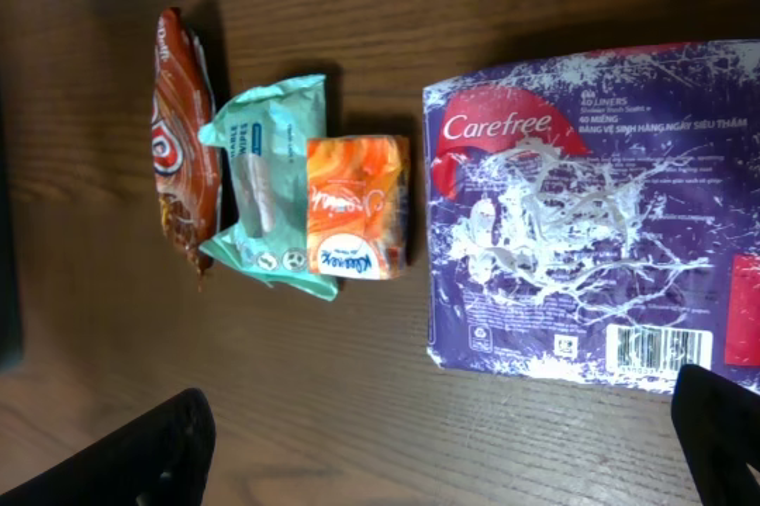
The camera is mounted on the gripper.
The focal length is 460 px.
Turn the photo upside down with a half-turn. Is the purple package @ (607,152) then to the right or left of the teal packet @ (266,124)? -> Left
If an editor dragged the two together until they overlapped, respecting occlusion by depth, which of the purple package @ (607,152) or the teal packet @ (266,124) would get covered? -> The teal packet
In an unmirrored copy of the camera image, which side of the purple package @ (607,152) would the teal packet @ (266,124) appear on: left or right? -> Left
